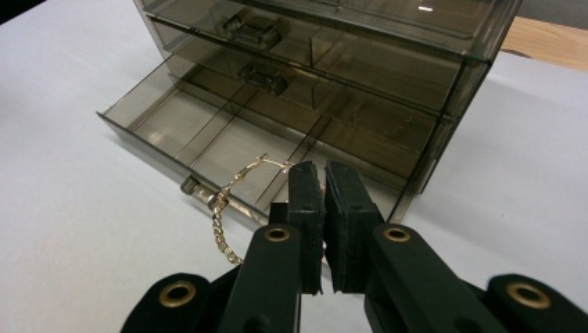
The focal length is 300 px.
Let me know the depth of the spot at (309, 211). Roughly is fine. Use a full sentence. The camera is separated from the spot at (309, 211) by 8 cm.
If I'm looking through this camera, how far away is the open drawer at (172, 118)? Roughly is fine. Use a full sentence. Seen from the camera, the open drawer at (172, 118) lies at a depth of 26 cm.
Find the difference in distance from the camera, the spot at (164, 206) versus the spot at (194, 272). Roughly is fine. Use a full sentence. The camera's distance to the spot at (164, 206) is greater than its distance to the spot at (194, 272) by 3 cm.
How far apart, point to point, are the spot at (194, 272) and the open drawer at (172, 118)? Roughly is fine. Use a full sentence. A string stretched from the spot at (194, 272) to the open drawer at (172, 118) would measure 14 cm.
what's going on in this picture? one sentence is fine a black robot gripper is at a gold chain that hangs over the front of an open drawer in a see-through smoky plastic organizer on a white surface.
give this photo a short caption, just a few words gripper holding a gold chain
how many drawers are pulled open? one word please one
